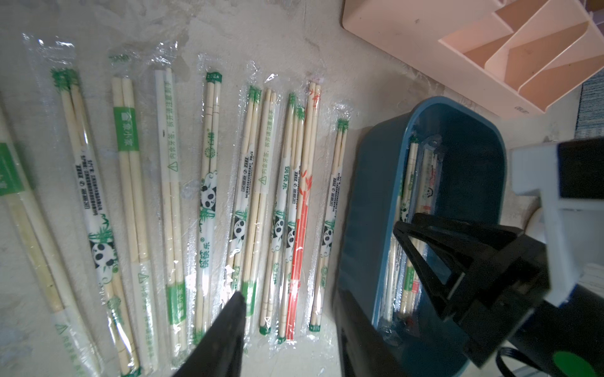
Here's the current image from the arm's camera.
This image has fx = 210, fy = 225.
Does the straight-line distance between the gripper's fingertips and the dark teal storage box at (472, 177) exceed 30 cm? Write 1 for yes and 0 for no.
0
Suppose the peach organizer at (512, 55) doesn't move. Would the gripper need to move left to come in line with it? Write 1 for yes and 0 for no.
0
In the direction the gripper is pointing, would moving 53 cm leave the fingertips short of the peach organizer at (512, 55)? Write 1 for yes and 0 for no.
0
